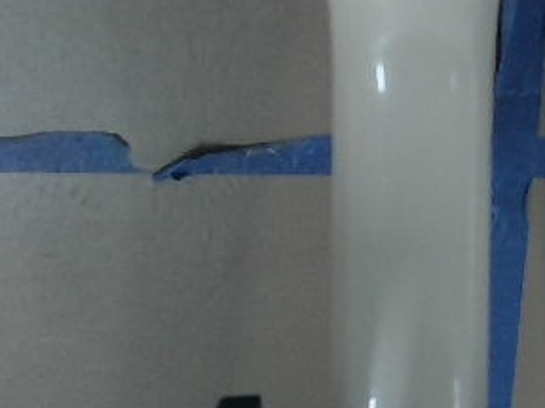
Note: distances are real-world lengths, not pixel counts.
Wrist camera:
(1) Point (240, 279) is how far from point (513, 103)?
Solution: Roughly 7.5 cm
(2) How much distance separates the camera from point (487, 14)?
Solution: Roughly 11.9 cm
(3) depth from camera for point (513, 103)
Solution: Roughly 18.2 cm
(4) Depth to point (139, 352), please.
Solution: Roughly 22.3 cm
(5) Please tell me the depth of point (185, 186) as seen from the camera.
Solution: Roughly 20.0 cm
(6) Could you estimate how far point (240, 279) is from the camera?
Solution: Roughly 21.0 cm
(7) What's the range from the camera to point (281, 137)?
Solution: Roughly 19.2 cm
(8) Can you tell how far point (73, 298) is from the camera?
Solution: Roughly 21.7 cm
